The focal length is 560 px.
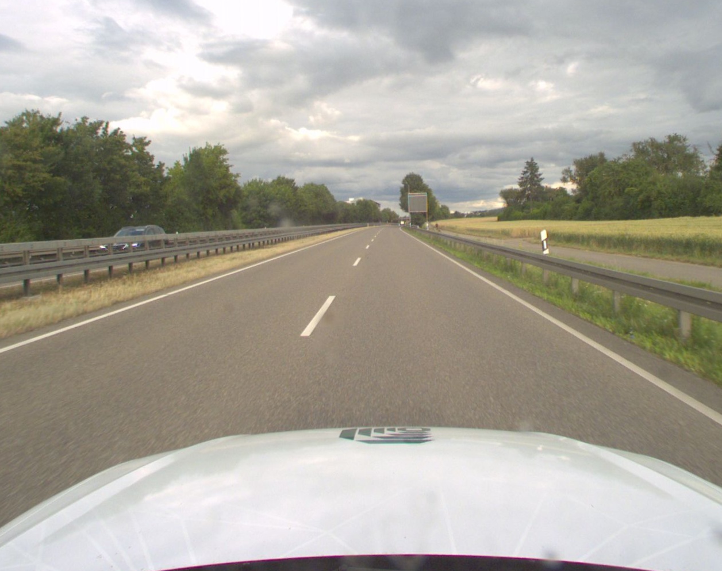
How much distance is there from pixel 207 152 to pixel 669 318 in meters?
62.5

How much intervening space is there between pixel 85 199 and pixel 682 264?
116ft

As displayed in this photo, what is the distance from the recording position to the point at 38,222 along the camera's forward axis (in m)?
35.6

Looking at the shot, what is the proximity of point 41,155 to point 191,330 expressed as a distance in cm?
2983

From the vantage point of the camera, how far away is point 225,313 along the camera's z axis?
962 centimetres

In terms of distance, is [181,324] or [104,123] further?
[104,123]

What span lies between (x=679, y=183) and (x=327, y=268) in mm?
65581

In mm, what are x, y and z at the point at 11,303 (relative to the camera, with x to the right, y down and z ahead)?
(-7419, 318, 12213)

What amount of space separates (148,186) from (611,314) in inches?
1740

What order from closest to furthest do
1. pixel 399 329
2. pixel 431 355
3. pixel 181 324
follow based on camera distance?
pixel 431 355 < pixel 399 329 < pixel 181 324

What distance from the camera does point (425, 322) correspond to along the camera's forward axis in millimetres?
8466

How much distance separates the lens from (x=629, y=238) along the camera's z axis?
28.5m

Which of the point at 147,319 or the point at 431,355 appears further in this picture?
the point at 147,319

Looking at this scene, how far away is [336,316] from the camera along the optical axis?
9129 millimetres

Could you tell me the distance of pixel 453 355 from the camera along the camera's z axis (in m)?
6.36

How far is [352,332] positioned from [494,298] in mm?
4148

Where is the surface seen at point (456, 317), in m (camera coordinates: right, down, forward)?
(1.50, 0.47, 8.81)

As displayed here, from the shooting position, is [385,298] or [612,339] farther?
[385,298]

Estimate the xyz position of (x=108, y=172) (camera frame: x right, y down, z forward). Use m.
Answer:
(-18.26, -8.14, 40.29)

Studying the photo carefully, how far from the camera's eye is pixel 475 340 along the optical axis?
7.13 meters

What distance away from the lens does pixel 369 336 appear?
7.59 metres

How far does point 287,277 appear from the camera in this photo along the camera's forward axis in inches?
623

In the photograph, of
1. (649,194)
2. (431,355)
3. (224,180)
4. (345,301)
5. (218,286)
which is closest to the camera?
(431,355)
